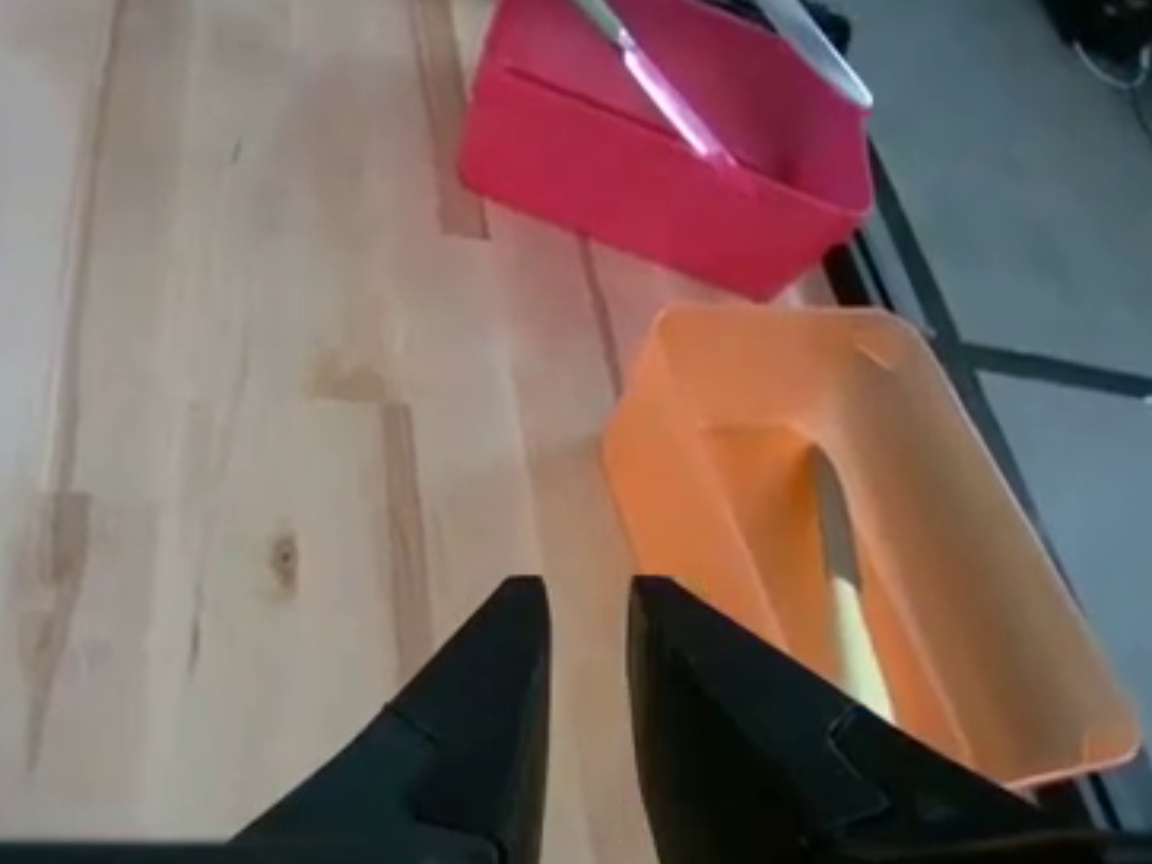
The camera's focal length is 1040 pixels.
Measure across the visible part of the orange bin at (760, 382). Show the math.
Actual size ~ 18.2 cm
Opposite edges: (635, 364), (1097, 642)
Apparent size = sqrt((1097 - 635)**2 + (642 - 364)**2) = 539 px
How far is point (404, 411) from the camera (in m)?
0.39
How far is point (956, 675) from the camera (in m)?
0.39
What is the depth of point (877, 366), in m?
0.42
